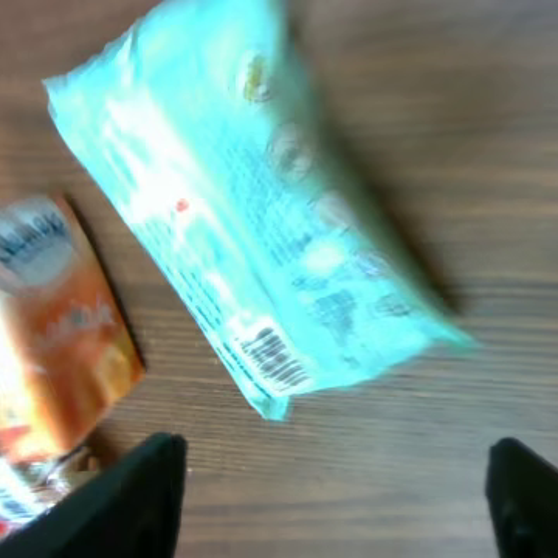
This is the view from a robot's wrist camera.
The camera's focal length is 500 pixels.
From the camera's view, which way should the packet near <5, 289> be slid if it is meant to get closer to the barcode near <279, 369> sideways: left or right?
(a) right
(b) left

a

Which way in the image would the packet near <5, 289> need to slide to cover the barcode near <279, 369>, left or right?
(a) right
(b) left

a

